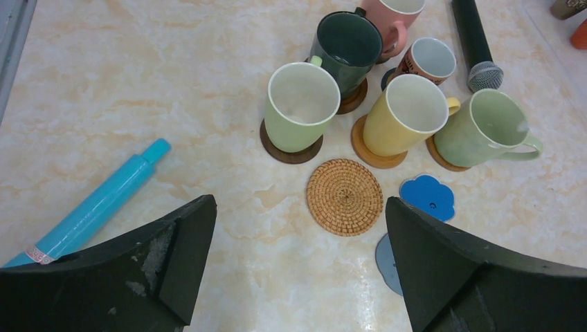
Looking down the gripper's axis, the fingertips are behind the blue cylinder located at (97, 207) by 9.0 centimetres.
